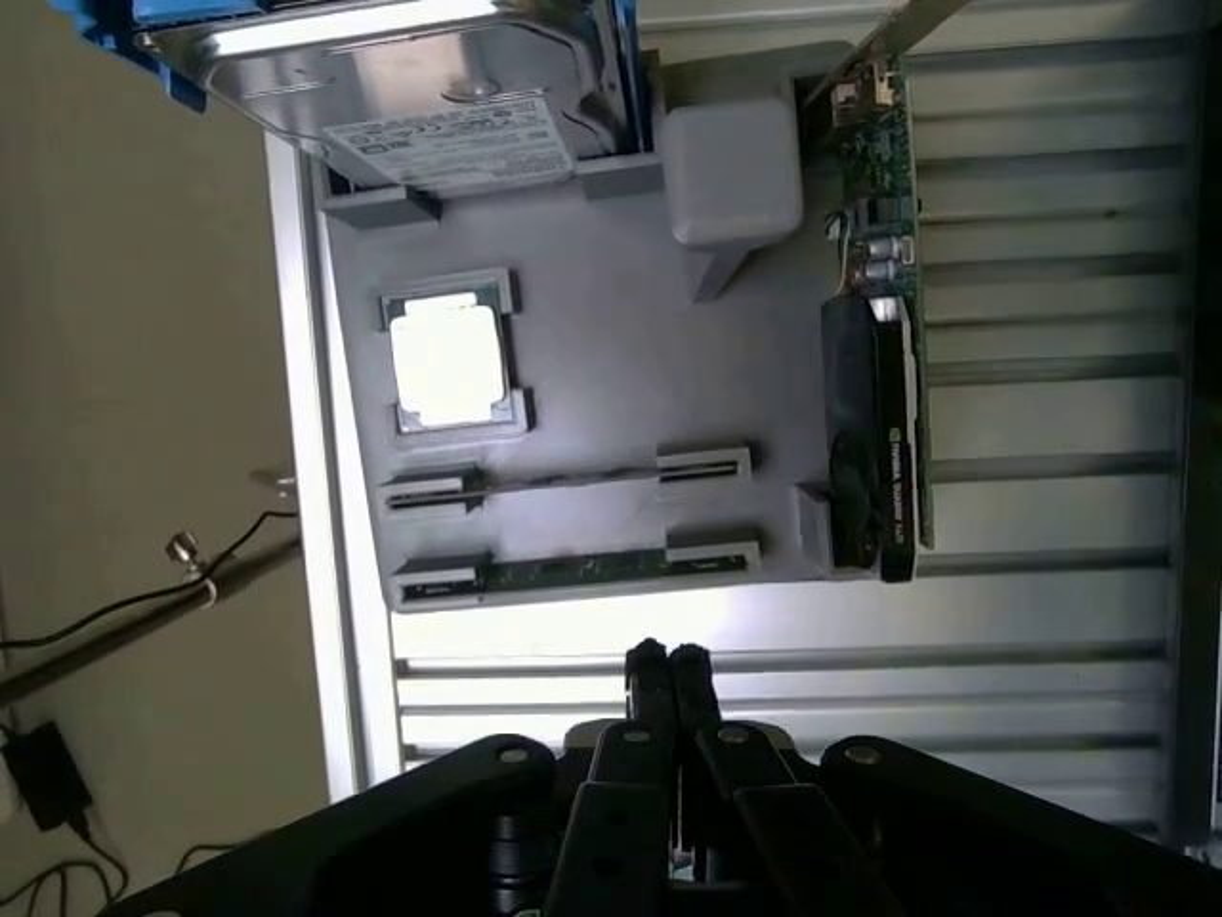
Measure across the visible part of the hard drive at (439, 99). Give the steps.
Real size: about 10.8 cm
Opposite edges: (224, 99), (629, 99)
Size in pixels = 629 - 224 = 405 px
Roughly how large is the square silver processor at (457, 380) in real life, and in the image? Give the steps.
Real size: about 6.4 cm
Opposite edges: (444, 278), (465, 441)
Size in pixels = sqrt((465 - 444)^2 + (441 - 278)^2) = 164 px
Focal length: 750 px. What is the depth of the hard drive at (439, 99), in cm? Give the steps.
Distance = focal length * real size / size in pixels = 750 * 10.8 / 405 = 20.0 cm
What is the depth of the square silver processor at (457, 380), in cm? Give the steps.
Distance = focal length * real size / size in pixels = 750 * 6.4 / 164 = 29.3 cm
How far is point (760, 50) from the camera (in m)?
0.286
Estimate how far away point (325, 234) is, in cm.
31.7
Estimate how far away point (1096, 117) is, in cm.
28.4
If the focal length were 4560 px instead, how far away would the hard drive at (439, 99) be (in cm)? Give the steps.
Distance = focal length * real size / size in pixels = 4560 * 10.8 / 405 = 121.6 cm
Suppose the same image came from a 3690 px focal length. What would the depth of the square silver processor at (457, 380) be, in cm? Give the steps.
Distance = focal length * real size / size in pixels = 3690 * 6.4 / 164 = 144.0 cm
